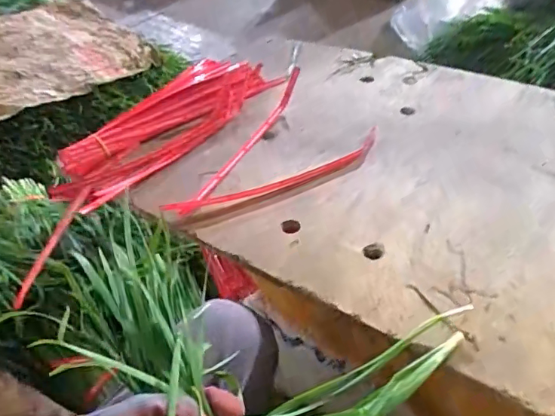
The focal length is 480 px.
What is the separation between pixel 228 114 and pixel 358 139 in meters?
0.218

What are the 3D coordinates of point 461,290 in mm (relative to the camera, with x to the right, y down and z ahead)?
(178, 80, 462)

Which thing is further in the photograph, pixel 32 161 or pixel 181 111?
pixel 32 161

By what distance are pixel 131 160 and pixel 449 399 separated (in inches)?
19.14

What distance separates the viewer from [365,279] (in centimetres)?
48.0

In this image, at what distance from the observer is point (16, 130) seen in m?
1.062

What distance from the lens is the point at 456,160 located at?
0.599m

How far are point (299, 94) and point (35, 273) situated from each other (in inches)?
18.42

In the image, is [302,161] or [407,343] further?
[302,161]

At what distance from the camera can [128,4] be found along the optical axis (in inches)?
74.14

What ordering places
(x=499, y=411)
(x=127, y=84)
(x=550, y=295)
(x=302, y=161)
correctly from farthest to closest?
(x=127, y=84) → (x=302, y=161) → (x=550, y=295) → (x=499, y=411)

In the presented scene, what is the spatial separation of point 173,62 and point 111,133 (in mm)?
936

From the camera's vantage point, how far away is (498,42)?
1362 mm

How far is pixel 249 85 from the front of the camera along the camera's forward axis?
2.505 ft

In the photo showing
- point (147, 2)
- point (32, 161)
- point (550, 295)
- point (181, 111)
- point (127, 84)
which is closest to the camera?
point (550, 295)

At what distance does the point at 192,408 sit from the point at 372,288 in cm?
20.7

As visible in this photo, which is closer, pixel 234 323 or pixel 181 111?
pixel 234 323

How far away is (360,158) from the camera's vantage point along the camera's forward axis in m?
0.618

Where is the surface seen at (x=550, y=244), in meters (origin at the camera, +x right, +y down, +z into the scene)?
(0.279, 0.037, 0.490)

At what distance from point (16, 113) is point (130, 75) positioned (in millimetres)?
320

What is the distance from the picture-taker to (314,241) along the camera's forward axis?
1.733ft

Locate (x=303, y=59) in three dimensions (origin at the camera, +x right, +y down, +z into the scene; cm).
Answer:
(4.7, -26.8, 85.8)

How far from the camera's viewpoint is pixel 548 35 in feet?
4.050
